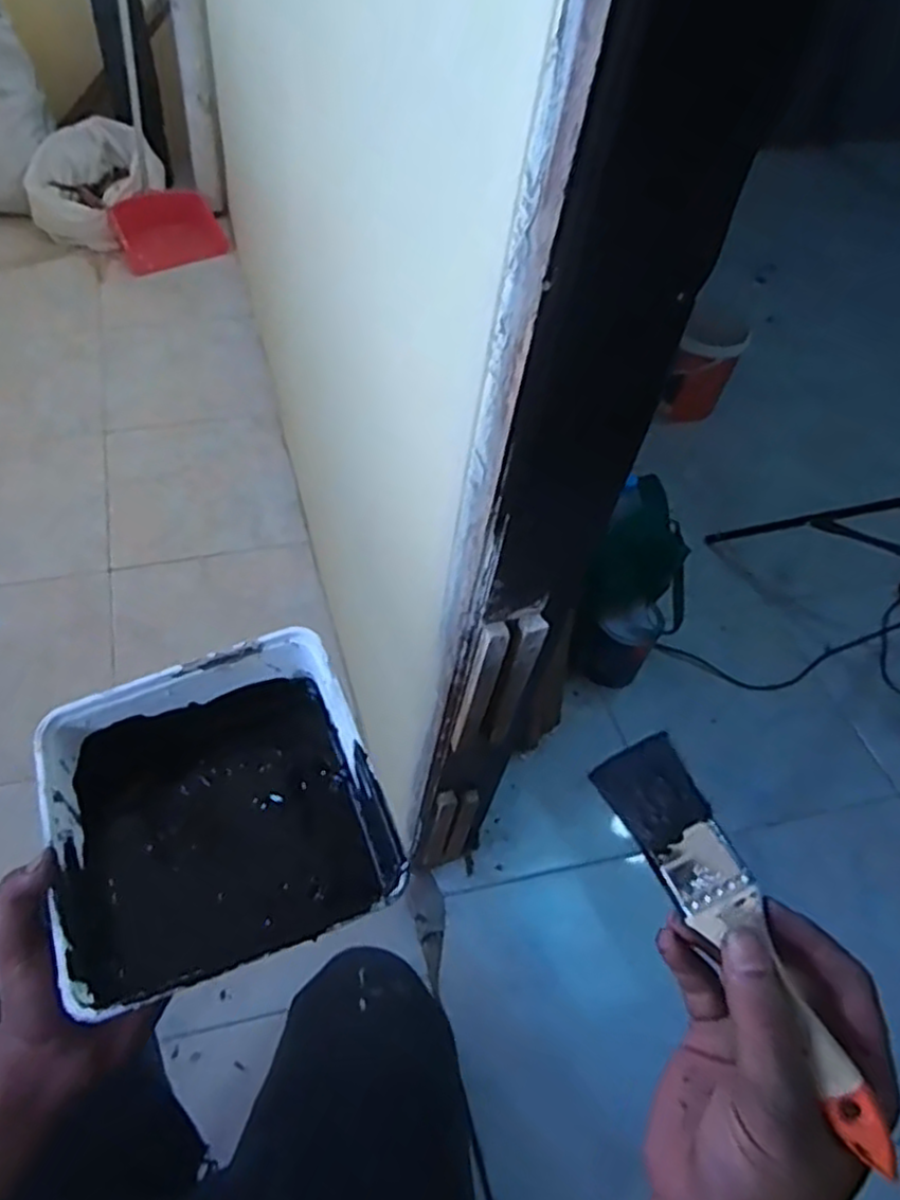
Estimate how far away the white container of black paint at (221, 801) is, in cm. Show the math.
Endpoints: (49, 927), (385, 798)
True span ≈ 23.1 cm
Apparent span = sqrt((385 - 49)^2 + (927 - 798)^2) = 360 px
Focal length ≈ 740 px
Distance from the camera = focal length * true span / apparent span = 740 * 23.1 / 360 = 47.5 cm
